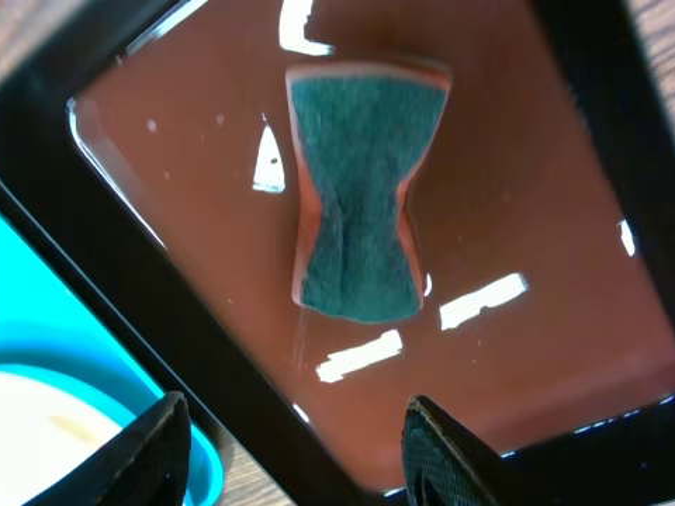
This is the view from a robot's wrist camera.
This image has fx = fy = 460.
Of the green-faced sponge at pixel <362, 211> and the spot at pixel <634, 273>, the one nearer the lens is the green-faced sponge at pixel <362, 211>.
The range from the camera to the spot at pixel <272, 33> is 16.1 centimetres.
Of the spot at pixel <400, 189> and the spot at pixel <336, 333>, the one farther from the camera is the spot at pixel <336, 333>.
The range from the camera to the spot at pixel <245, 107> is 17.3 centimetres.
